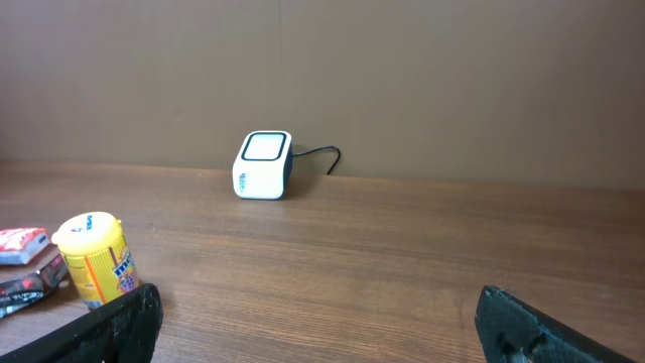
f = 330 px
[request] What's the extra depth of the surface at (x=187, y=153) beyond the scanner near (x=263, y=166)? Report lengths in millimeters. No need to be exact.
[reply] 175 mm more distance.
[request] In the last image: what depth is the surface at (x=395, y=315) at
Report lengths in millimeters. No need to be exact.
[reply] The surface at (x=395, y=315) sits about 331 mm away.
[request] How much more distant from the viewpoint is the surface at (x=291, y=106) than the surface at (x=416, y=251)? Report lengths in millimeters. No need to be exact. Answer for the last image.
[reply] By about 208 mm.
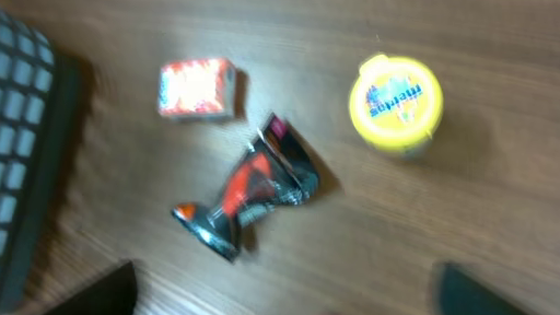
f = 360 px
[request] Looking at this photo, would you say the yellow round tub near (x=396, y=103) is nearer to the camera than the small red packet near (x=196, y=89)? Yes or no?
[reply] Yes.
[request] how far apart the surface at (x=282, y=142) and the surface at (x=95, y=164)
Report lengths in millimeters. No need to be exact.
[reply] Close to 231 mm.
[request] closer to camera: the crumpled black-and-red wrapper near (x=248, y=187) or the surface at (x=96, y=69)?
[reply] The crumpled black-and-red wrapper near (x=248, y=187) sits closer.
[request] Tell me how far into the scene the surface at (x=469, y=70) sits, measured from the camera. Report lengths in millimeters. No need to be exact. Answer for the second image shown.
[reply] Somewhere near 286 mm.
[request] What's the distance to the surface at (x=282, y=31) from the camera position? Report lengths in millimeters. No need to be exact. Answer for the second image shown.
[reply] It's roughly 349 mm from the lens.
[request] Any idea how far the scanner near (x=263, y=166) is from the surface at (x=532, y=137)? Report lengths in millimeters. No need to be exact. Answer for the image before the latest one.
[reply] The distance is about 470 mm.
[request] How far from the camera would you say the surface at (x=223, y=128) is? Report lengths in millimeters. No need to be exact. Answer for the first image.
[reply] The camera is 683 mm from the surface at (x=223, y=128).
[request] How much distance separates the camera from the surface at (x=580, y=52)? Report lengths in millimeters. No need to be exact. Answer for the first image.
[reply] The depth is 503 mm.
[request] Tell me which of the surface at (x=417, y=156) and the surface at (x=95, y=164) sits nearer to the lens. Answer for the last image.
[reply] Looks like the surface at (x=417, y=156).
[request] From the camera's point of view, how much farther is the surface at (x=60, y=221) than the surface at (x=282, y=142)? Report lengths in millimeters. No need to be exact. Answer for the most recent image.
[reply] Depth difference is 95 mm.
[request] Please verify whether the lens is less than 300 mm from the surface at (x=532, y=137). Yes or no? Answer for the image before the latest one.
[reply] No.
